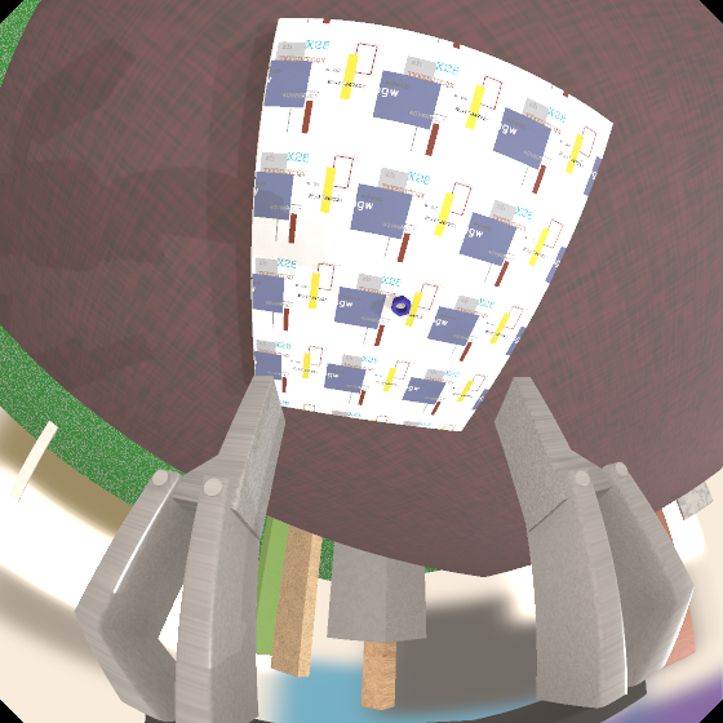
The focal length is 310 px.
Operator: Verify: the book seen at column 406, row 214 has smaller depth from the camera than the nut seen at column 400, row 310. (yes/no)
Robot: yes
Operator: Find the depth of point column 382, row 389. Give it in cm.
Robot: 21.2 centimeters.
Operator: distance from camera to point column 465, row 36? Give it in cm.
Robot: Depth: 8.1 centimeters.
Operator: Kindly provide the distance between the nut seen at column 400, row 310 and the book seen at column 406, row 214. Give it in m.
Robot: They're about 0.053 meters apart.
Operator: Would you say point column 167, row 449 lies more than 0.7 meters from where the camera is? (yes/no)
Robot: no
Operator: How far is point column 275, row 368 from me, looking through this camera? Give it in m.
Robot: The depth is 0.203 meters.
